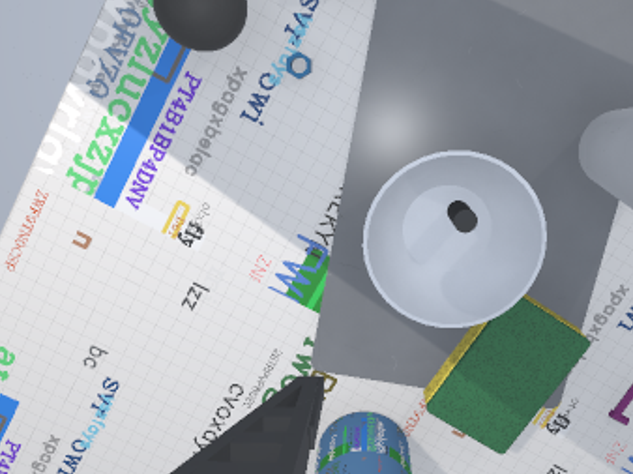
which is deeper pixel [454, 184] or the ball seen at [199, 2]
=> pixel [454, 184]
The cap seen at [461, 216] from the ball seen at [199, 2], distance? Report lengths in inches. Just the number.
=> 8.3
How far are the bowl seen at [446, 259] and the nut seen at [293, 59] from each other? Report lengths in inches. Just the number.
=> 7.1
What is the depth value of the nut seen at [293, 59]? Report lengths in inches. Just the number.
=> 13.9
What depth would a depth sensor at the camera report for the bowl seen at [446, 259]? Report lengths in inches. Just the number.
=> 15.1
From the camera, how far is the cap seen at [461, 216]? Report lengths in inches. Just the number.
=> 13.6
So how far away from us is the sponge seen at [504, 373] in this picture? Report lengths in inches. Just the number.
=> 15.1
